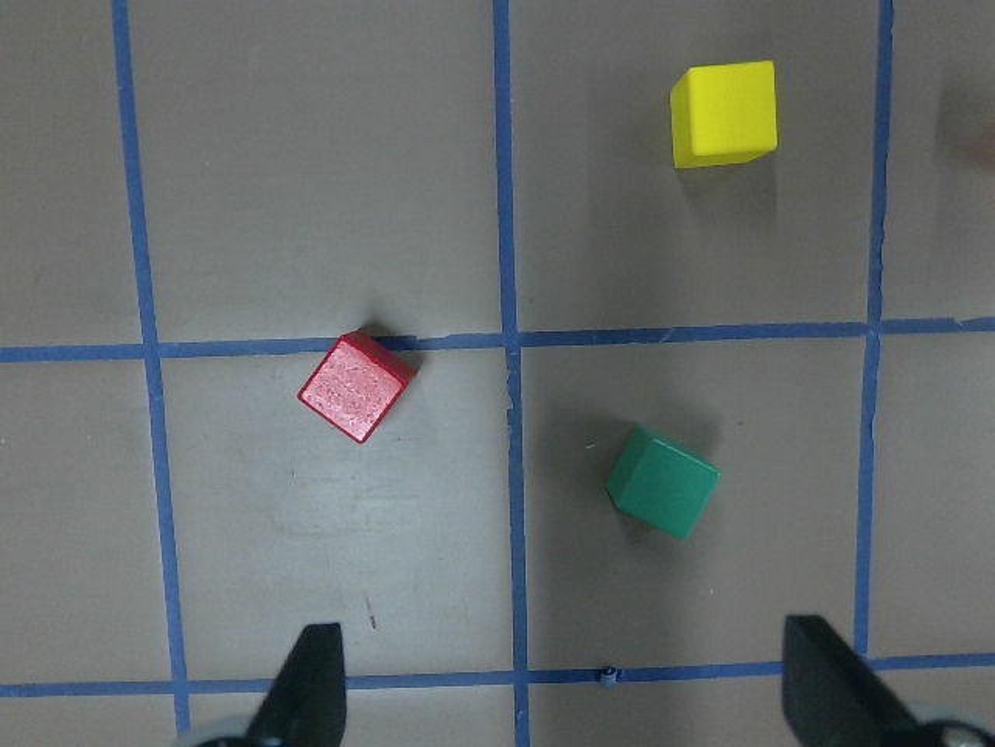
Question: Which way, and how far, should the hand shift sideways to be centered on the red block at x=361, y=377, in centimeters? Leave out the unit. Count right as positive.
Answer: -9.6

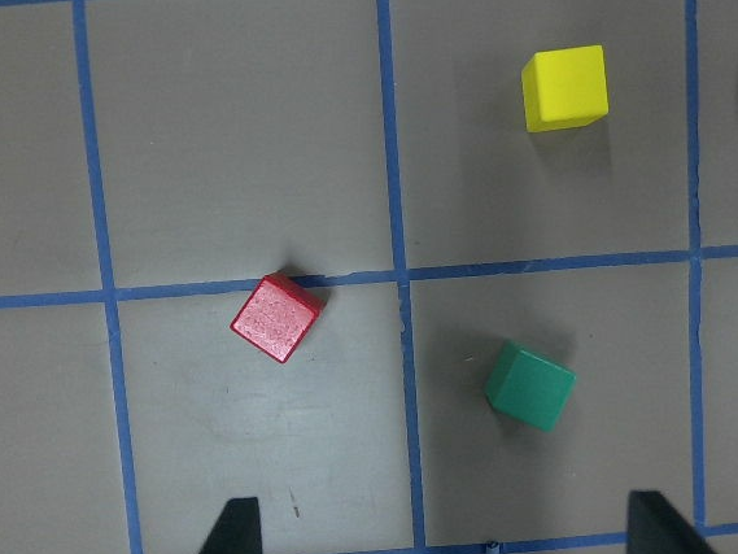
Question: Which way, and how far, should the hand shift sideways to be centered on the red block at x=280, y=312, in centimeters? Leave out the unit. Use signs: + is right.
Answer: -9.4

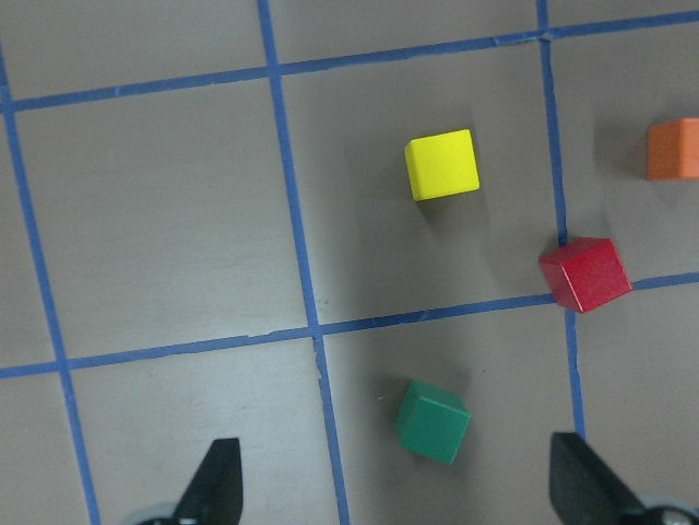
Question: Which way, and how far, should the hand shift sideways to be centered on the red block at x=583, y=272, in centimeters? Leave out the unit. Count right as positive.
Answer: +19.1

